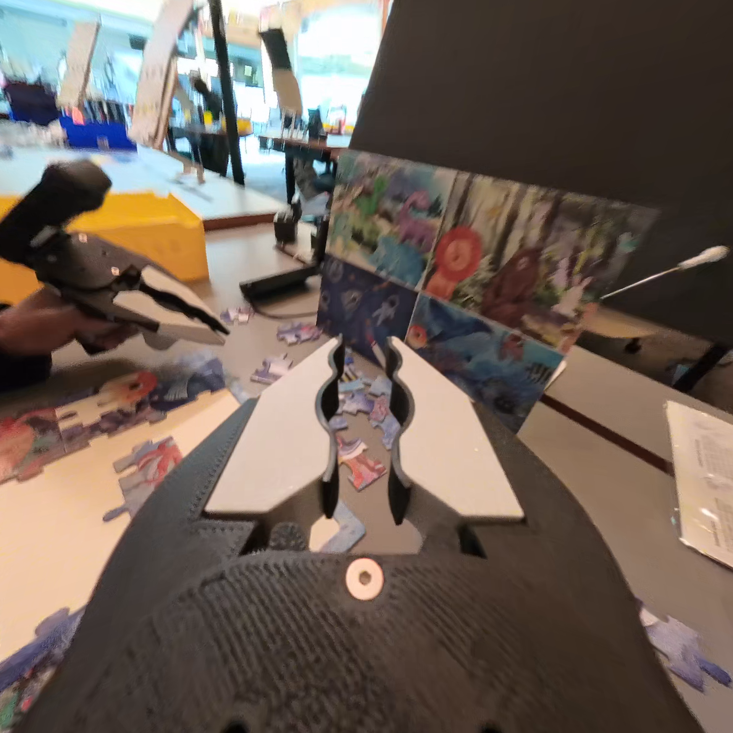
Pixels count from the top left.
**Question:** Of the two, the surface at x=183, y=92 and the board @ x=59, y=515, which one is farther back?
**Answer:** the surface at x=183, y=92

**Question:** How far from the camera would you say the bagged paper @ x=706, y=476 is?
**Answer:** approx. 30.6 cm

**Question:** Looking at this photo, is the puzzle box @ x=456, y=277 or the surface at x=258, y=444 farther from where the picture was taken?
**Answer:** the puzzle box @ x=456, y=277

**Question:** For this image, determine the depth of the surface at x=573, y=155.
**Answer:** approx. 26.0 cm

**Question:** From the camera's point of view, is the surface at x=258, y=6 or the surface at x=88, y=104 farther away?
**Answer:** the surface at x=258, y=6

